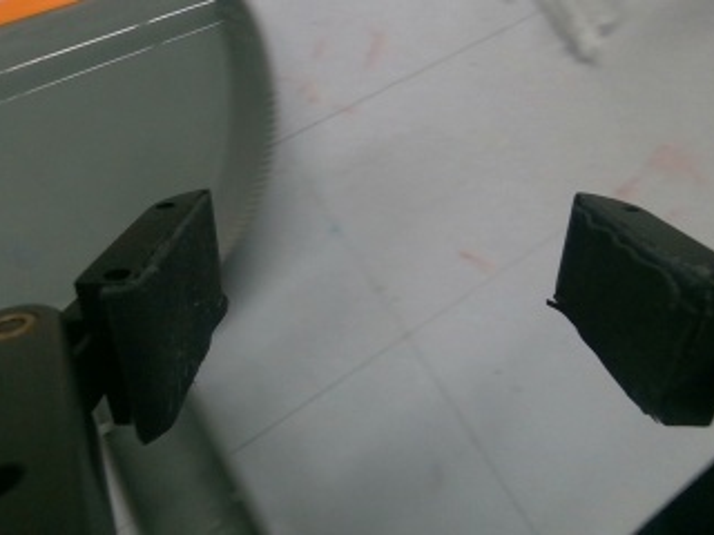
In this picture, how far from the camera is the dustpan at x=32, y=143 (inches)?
7.2 inches.
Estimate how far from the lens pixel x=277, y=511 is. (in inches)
6.5 inches.
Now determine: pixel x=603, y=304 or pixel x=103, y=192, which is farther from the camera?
Pixel x=103, y=192.
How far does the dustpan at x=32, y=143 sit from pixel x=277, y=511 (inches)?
6.4 inches.
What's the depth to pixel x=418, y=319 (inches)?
7.3 inches.
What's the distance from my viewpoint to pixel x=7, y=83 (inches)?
7.3 inches.
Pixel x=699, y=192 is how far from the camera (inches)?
8.5 inches.
